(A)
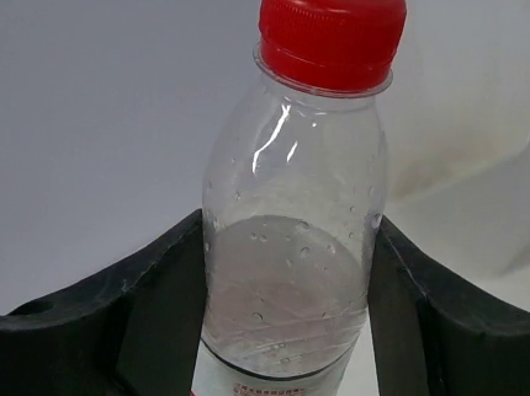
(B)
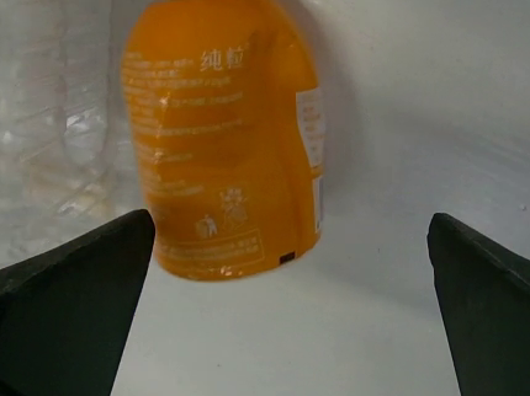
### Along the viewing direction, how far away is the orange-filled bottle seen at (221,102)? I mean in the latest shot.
The estimated depth of the orange-filled bottle seen at (221,102) from the camera is 13.9 centimeters.

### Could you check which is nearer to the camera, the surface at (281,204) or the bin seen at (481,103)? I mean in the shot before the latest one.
Between the surface at (281,204) and the bin seen at (481,103), the one closer to the camera is the surface at (281,204).

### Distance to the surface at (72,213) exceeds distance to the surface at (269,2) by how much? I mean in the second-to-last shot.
The depth of the surface at (72,213) exceeds that of the surface at (269,2) by 63.2 centimeters.

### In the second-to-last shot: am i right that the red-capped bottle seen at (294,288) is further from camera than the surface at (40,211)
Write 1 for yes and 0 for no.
0

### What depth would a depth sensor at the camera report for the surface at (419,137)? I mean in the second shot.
From where the picture was taken, the surface at (419,137) is about 18.1 centimeters away.

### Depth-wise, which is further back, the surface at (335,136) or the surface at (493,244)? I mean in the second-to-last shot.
Between the surface at (335,136) and the surface at (493,244), the more distant from the lens is the surface at (493,244).

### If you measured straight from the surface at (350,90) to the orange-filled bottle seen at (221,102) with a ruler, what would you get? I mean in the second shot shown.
distance from the surface at (350,90) to the orange-filled bottle seen at (221,102) is roughly 6.1 centimeters

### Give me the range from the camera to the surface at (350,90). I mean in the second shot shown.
Seen from the camera, the surface at (350,90) lies at a depth of 17.9 centimeters.

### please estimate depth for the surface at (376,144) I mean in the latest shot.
The camera sees the surface at (376,144) at a depth of 18.6 centimeters.

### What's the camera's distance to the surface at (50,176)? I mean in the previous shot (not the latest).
The distance from the camera to the surface at (50,176) is 66.3 centimeters.

